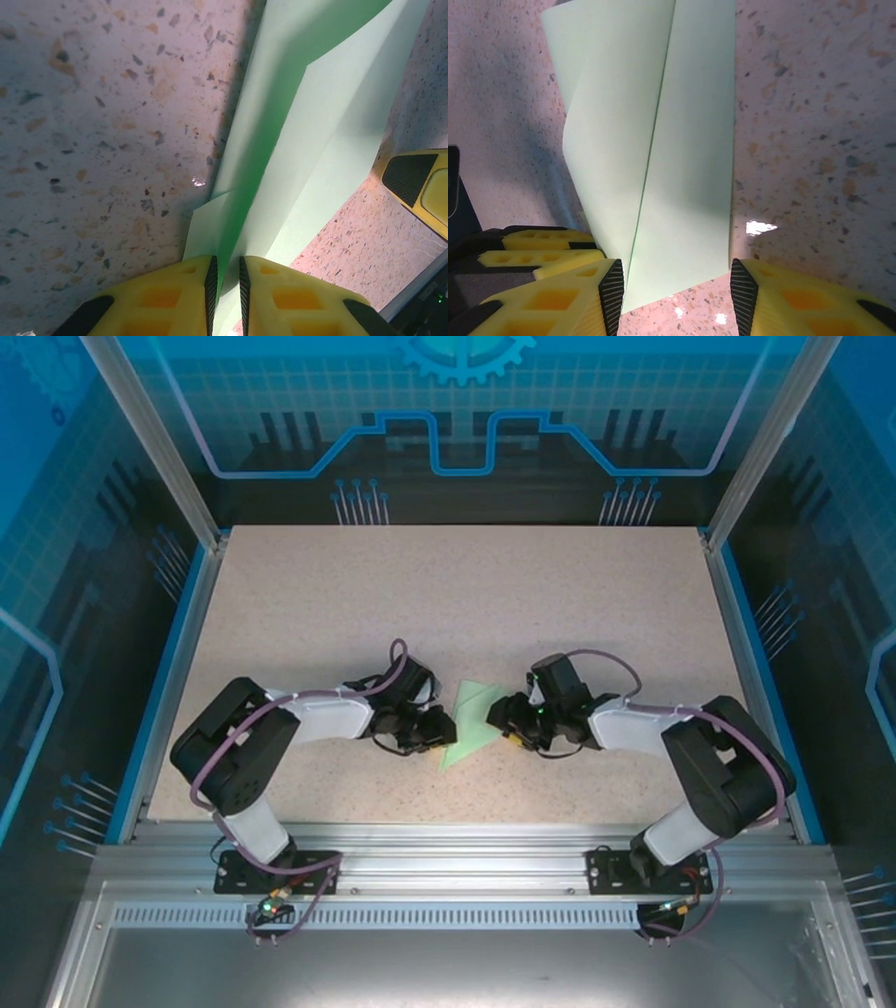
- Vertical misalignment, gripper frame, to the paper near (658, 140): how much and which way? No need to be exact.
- up by 36 millimetres
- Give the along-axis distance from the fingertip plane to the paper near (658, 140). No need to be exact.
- 32 millimetres
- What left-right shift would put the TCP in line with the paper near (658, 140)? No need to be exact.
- left by 7 millimetres
